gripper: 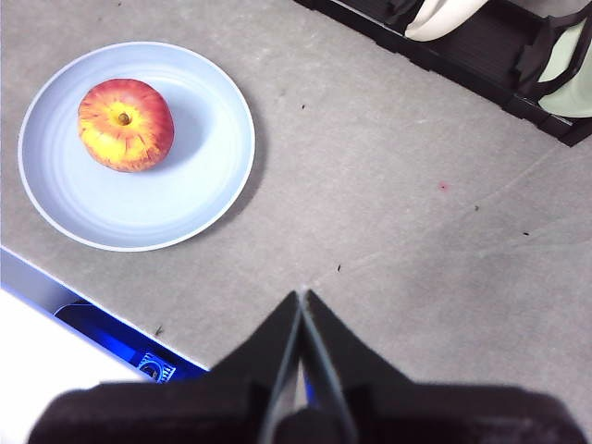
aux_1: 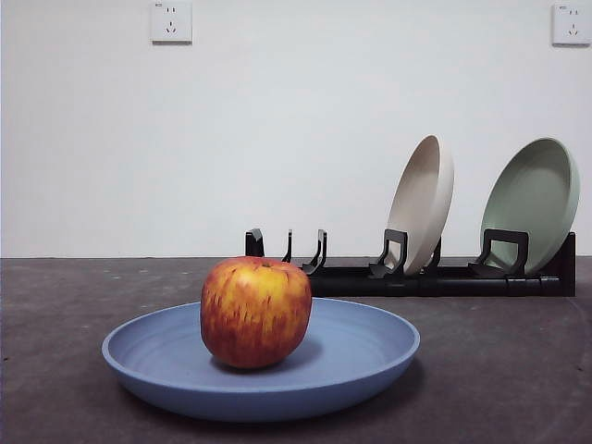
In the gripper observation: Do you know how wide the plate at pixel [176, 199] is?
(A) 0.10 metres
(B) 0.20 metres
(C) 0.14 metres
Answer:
(B)
